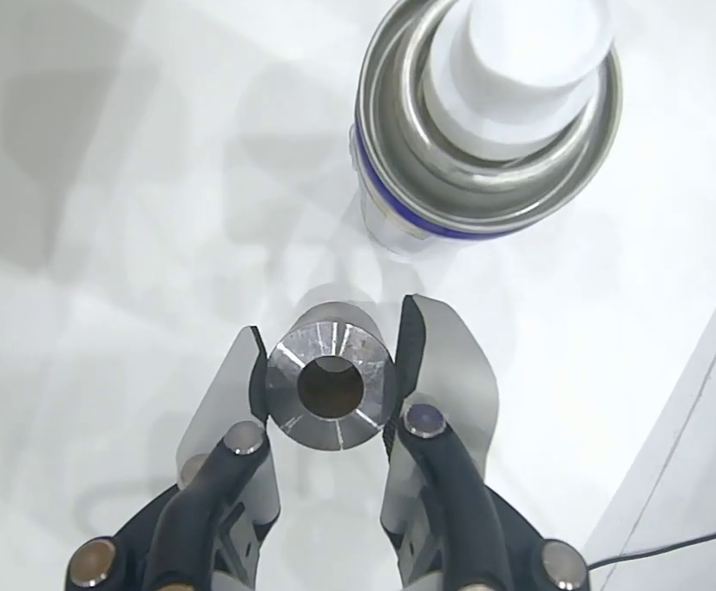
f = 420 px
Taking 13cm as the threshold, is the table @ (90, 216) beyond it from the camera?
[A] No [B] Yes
B

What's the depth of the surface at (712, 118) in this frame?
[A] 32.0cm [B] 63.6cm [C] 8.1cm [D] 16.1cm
D

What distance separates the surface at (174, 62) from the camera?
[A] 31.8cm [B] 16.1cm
B

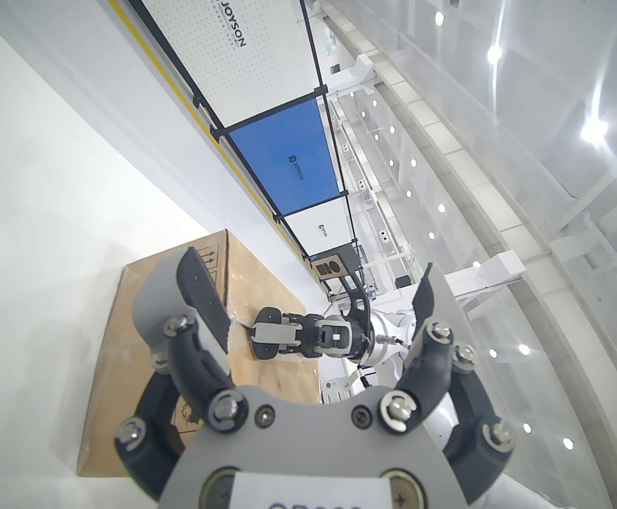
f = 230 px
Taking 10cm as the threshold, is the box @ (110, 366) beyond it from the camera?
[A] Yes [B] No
A

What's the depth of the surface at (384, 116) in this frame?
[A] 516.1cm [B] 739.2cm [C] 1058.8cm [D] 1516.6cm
C

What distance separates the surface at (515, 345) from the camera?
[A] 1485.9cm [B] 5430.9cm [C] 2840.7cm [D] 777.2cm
D

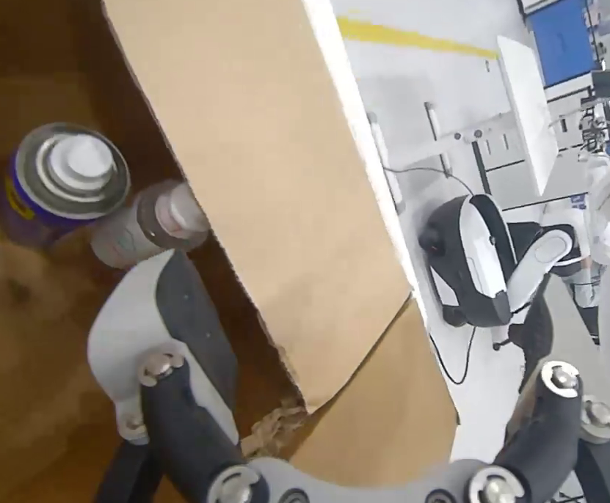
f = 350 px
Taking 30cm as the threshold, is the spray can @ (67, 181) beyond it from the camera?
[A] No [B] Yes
A

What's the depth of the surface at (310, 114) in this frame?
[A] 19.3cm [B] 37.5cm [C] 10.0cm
A

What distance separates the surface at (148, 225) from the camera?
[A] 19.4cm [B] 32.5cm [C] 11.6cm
A

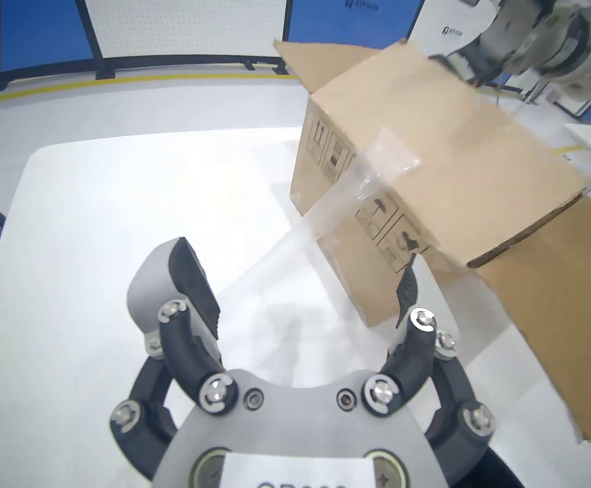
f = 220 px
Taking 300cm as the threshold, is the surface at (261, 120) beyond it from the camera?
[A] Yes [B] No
B

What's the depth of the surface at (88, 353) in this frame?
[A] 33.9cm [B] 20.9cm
B

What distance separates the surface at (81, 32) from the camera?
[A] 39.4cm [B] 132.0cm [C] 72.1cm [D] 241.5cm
B

